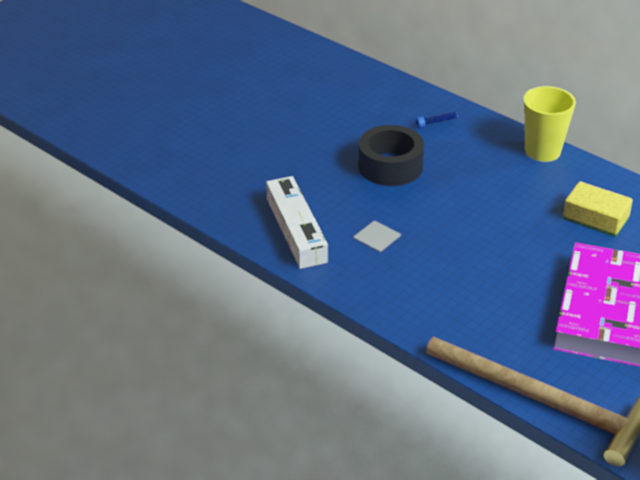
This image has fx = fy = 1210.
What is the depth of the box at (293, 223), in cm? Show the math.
Actual size: about 5.1 cm
Opposite edges: (282, 229), (311, 214)
Apparent size = sqrt((311 - 282)^2 + (229 - 214)^2) = 33 px
Depth = focal length * actual size / apparent size = 1210 * 5.1 / 33 = 187.0 cm
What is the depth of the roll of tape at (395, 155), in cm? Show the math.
Actual size: about 10.5 cm
Opposite edges: (358, 155), (423, 155)
Apparent size = 423 - 358 = 65 px
Depth = focal length * actual size / apparent size = 1210 * 10.5 / 65 = 195.5 cm
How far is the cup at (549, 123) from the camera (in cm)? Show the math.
Actual size: about 12.1 cm
Opposite edges: (549, 87), (549, 160)
Apparent size = 160 - 87 = 73 px
Depth = focal length * actual size / apparent size = 1210 * 12.1 / 73 = 200.6 cm
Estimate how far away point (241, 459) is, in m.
2.695
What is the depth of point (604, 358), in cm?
166.1
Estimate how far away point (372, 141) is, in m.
2.006
